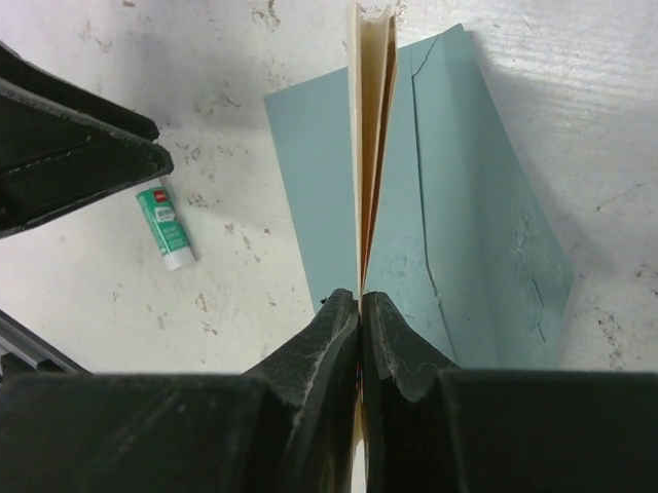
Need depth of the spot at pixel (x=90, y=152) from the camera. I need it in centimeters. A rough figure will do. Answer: around 22 cm
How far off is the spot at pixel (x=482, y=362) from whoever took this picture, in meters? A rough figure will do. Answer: around 0.23 m
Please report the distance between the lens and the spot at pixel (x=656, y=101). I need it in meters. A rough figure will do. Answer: around 0.16 m
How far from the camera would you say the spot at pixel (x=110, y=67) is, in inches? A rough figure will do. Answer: around 13 in
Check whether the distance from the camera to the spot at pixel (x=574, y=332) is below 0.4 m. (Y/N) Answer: Y
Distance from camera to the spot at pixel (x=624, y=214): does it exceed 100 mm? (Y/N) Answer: Y
